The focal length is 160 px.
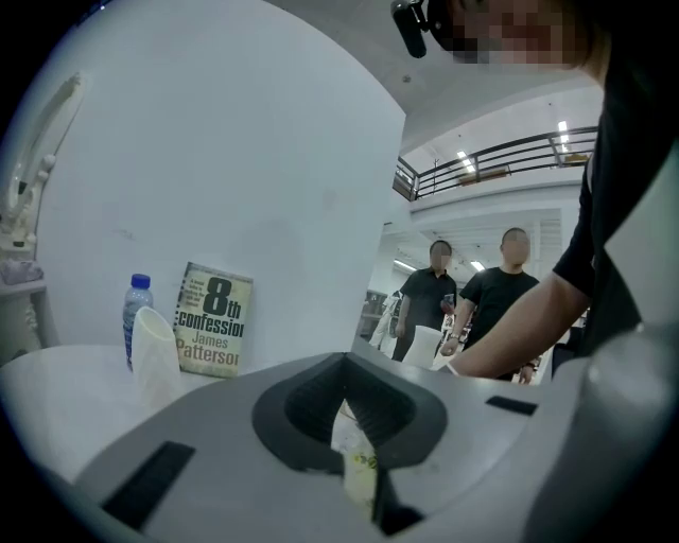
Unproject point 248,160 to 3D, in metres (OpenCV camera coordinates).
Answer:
(-0.263, -0.320, 0.361)

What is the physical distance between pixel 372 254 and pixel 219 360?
0.582m

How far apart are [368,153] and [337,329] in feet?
2.292

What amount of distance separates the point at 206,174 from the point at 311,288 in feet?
1.485

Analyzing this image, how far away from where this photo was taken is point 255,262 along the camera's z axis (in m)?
0.403

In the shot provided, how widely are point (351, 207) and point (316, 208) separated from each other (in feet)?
0.433

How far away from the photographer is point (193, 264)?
30.6 centimetres

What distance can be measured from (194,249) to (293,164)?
14.59 inches

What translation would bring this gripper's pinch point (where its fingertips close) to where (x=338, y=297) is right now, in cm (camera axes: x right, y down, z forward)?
(-1.5, 3.2, 42.9)

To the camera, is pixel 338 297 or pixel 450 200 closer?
pixel 338 297

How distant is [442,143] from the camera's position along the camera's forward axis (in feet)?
9.344

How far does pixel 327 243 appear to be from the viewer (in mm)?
503

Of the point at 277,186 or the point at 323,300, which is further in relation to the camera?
the point at 323,300

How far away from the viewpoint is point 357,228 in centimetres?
55.4

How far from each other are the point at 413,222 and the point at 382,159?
2.656 meters

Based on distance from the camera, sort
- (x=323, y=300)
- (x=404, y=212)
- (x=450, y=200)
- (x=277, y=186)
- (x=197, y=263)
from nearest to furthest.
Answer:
(x=197, y=263) < (x=277, y=186) < (x=323, y=300) < (x=450, y=200) < (x=404, y=212)

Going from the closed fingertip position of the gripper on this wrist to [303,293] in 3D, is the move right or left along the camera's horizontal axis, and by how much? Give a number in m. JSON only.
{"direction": "left", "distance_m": 0.122}

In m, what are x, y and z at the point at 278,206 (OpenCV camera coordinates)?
(-0.179, -0.191, 0.419)

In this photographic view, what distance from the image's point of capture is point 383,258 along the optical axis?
168.59 inches

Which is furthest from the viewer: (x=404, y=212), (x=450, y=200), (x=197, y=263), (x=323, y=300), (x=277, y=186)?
(x=404, y=212)

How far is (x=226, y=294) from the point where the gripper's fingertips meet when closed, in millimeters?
369

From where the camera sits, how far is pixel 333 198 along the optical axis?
0.500m

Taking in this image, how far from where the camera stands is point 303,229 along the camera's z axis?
462 millimetres

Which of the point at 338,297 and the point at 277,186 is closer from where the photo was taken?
the point at 277,186

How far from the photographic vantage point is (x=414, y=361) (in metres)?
0.372

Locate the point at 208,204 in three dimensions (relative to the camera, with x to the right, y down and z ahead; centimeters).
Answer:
(-34.7, -18.0, 32.7)

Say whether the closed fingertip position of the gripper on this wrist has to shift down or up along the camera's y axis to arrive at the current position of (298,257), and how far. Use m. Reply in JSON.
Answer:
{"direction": "up", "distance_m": 0.099}
